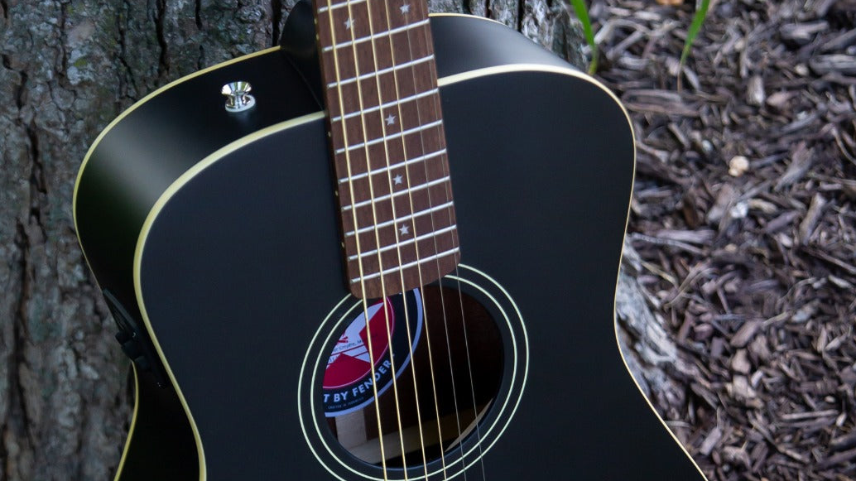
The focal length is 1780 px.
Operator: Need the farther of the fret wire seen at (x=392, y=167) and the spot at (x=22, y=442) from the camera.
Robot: The spot at (x=22, y=442).
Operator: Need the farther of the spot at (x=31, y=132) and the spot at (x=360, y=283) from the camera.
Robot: The spot at (x=31, y=132).
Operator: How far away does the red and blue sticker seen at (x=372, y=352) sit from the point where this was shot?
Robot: 36.7 inches.
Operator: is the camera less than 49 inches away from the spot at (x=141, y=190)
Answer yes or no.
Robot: Yes.
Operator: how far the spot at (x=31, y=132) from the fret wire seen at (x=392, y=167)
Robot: 11.1 inches.
